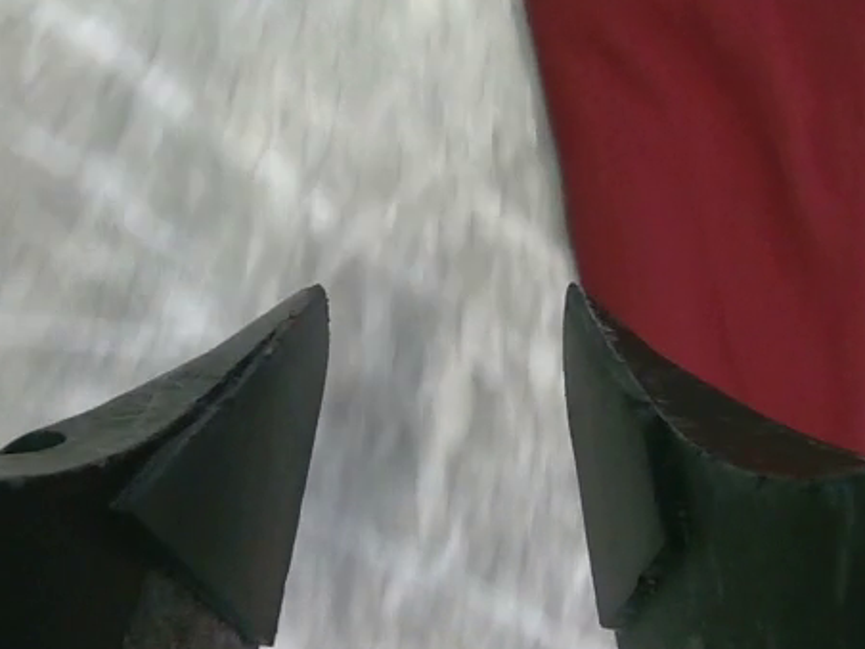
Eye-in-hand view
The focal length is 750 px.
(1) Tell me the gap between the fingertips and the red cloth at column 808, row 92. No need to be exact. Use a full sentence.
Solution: The red cloth sits 136 mm from the gripper's fingertips.
